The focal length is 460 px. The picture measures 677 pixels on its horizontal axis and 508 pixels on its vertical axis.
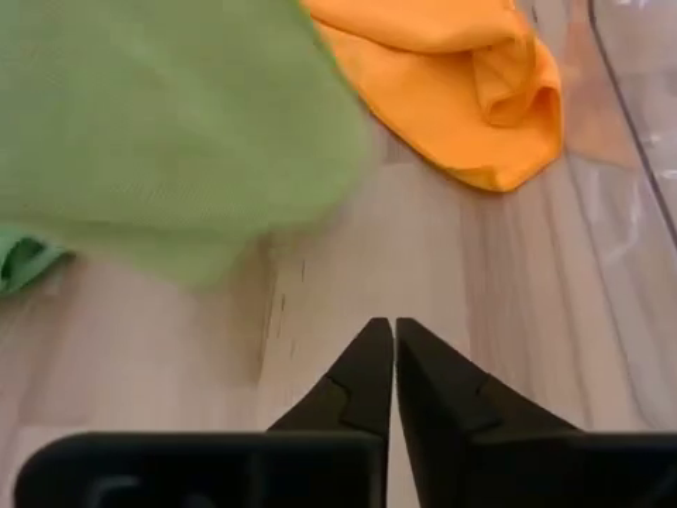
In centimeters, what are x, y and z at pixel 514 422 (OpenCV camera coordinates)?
(2.4, 2.3, 6.0)

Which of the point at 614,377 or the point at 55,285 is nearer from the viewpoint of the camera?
the point at 614,377

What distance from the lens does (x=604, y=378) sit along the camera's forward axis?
0.216 m

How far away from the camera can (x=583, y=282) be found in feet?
0.784

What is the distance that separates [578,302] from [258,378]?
0.173m

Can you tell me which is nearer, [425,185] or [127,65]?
[127,65]

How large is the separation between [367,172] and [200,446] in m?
0.269

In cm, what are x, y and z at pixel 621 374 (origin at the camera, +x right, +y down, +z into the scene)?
(13.6, 5.8, 21.5)

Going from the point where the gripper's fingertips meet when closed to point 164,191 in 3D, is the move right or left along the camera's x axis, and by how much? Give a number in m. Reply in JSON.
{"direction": "left", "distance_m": 0.072}

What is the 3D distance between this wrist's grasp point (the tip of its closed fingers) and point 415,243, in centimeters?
16.3

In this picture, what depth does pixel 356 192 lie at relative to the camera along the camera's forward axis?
29.0 centimetres

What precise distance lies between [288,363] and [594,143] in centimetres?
22.6

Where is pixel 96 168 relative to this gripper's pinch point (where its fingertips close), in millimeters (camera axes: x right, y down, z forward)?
(-91, -46, 39)

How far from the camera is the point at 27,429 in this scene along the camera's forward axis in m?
0.256

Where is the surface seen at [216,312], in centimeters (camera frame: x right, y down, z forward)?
(-7.0, 3.4, 26.9)

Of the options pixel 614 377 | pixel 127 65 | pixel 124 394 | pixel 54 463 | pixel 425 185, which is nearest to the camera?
pixel 54 463

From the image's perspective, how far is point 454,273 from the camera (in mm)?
254

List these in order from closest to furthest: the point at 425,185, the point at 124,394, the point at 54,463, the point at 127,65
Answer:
the point at 54,463 < the point at 127,65 < the point at 124,394 < the point at 425,185

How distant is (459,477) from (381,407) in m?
0.016

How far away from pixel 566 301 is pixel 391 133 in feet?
0.499

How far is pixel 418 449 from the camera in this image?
8.9 centimetres

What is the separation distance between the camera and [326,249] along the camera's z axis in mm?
275

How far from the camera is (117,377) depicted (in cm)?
26.1

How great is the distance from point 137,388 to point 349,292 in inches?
5.01

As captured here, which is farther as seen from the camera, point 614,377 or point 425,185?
point 425,185

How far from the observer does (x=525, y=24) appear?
0.863 ft

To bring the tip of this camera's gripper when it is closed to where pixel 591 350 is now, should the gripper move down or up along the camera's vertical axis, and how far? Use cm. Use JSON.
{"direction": "down", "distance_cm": 2.9}
